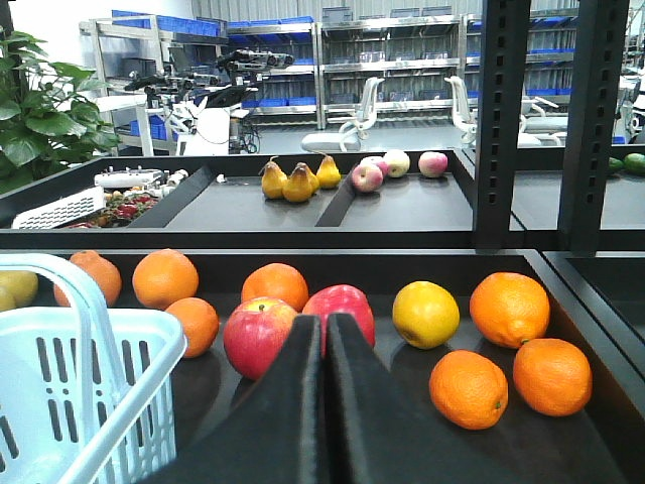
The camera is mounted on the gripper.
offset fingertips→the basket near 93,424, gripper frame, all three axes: left 14.1 cm, down 15.8 cm and forward 15.3 cm
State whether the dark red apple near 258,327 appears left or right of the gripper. left
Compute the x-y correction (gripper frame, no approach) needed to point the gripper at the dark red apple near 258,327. left 6.6 cm and down 23.2 cm
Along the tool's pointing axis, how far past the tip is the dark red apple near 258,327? 37.7 cm
